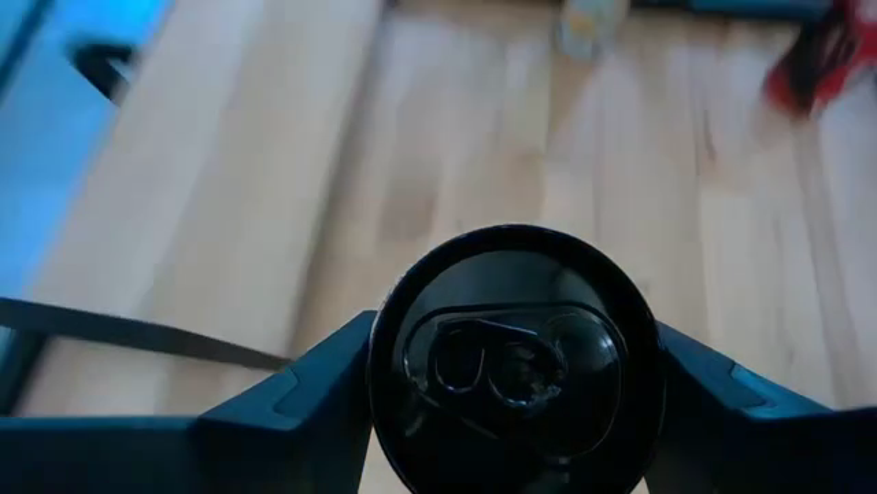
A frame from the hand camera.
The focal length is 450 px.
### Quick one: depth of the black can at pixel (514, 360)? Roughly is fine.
About 8 cm.

